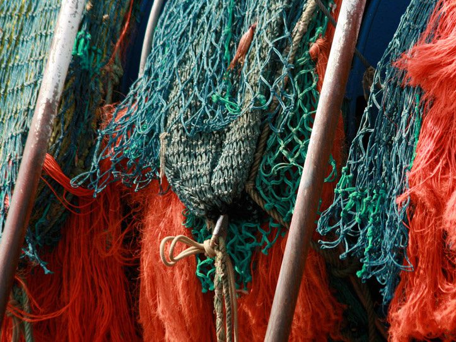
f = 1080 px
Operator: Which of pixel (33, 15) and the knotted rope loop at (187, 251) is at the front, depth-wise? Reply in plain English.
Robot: Looks like the knotted rope loop at (187, 251).
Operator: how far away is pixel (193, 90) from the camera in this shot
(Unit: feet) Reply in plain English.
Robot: That's 9.4 feet.
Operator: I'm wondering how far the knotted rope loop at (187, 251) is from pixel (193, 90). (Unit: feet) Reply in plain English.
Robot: It comes to 1.4 feet.
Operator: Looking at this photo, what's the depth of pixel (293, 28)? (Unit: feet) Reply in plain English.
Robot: Around 9.2 feet.
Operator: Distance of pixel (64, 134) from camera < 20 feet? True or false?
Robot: True.
